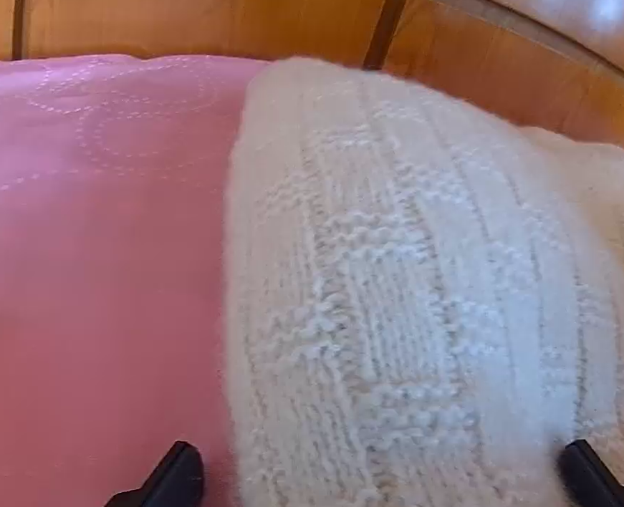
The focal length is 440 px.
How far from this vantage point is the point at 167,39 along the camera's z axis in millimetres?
385

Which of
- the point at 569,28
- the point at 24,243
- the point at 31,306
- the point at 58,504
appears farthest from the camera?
the point at 569,28

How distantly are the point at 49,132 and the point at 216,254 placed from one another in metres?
0.155

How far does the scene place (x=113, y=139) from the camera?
0.768ft

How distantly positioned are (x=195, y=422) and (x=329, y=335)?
0.190 feet

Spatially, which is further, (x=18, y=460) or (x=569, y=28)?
(x=569, y=28)

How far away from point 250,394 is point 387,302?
0.036m

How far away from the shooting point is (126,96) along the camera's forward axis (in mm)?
284

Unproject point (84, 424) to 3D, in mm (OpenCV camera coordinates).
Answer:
(-69, 47, 112)

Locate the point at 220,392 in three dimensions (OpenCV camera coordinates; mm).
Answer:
(-29, 42, 131)

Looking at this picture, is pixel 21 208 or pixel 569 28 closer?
pixel 21 208

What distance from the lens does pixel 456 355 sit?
93 mm

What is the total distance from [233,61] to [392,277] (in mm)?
348

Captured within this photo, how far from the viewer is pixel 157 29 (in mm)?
377

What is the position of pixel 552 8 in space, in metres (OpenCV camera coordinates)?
(0.234, -0.271, 0.363)

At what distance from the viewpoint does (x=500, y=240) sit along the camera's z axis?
4.57 inches

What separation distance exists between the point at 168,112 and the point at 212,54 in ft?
0.535

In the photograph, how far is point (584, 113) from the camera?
0.438 m

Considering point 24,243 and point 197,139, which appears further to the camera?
point 197,139

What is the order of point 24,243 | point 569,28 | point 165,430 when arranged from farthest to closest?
point 569,28 → point 24,243 → point 165,430

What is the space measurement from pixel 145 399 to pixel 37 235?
0.319 ft

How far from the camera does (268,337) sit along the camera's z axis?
94 millimetres

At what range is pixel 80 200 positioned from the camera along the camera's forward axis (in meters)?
0.188
